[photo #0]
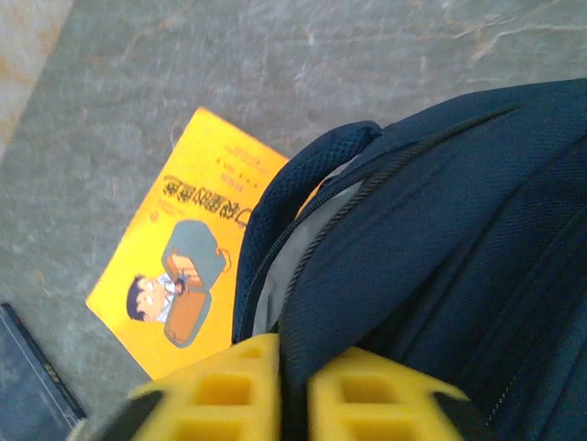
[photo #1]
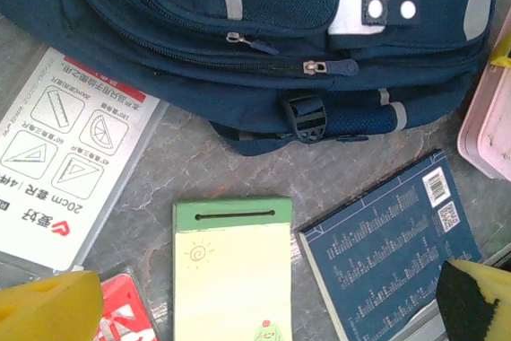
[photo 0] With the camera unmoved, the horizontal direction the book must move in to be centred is right.
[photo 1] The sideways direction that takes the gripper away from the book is left.
